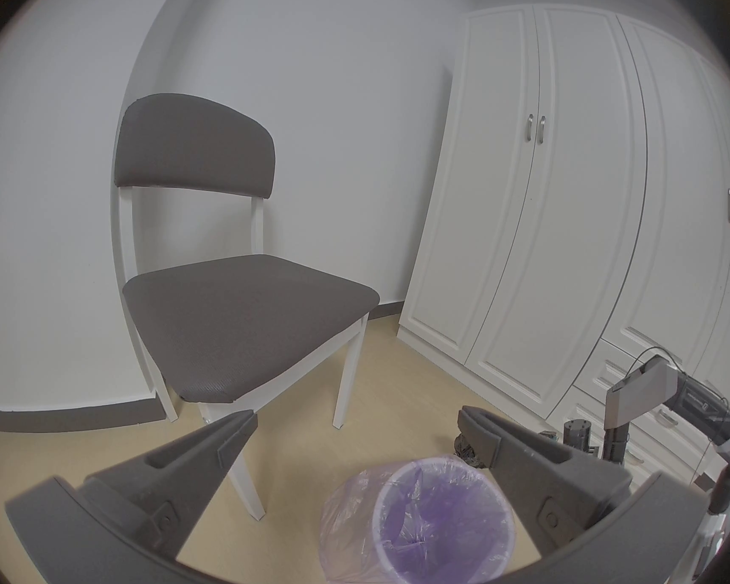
depth of the spot at column 327, row 320 0.289 m from the camera.
how far behind the spot at column 237, row 402, depth-wise, is the spot at column 448, row 440? The gap is 0.407 m.
What distance is the spot at column 390, row 374 from the camera at? It's about 0.868 m away.
Distance of the spot at column 275, row 260 from camera < 0.3 m? Reply YES or NO. NO
Distance from camera to the spot at column 180, row 222: does it exceed 0.2 m? Reply YES or NO. YES
